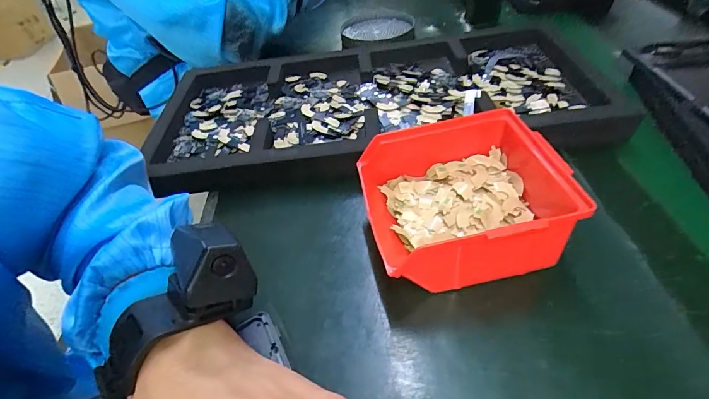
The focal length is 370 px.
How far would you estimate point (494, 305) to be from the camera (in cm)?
26.1

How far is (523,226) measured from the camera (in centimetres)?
21.8

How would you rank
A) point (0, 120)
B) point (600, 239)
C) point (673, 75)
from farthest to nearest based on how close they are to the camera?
point (673, 75), point (600, 239), point (0, 120)

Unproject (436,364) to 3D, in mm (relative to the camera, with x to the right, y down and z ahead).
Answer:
(52, 105, 236)

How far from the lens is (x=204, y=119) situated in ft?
1.424

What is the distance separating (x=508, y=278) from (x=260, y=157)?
0.241 meters

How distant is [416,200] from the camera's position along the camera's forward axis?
309 mm

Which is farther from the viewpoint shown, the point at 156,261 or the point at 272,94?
the point at 272,94

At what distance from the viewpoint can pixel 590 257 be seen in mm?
274

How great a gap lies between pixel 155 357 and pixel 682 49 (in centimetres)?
58.6

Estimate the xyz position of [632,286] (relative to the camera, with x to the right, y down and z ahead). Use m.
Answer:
(0.192, 0.060, 0.255)

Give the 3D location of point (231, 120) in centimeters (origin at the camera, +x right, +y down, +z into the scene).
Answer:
(-14.2, -9.1, 42.8)

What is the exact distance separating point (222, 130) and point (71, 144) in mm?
173

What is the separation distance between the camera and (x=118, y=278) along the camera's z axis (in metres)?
0.210

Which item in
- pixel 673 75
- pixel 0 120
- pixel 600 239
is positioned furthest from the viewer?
pixel 673 75

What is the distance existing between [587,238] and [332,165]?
218 mm

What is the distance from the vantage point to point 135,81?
712 mm

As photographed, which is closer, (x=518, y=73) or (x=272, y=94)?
(x=518, y=73)

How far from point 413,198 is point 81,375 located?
32.0cm

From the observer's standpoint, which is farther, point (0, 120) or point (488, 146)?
point (488, 146)

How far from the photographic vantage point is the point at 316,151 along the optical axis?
350 mm

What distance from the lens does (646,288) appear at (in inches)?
9.98

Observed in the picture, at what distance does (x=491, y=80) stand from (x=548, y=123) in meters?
0.106
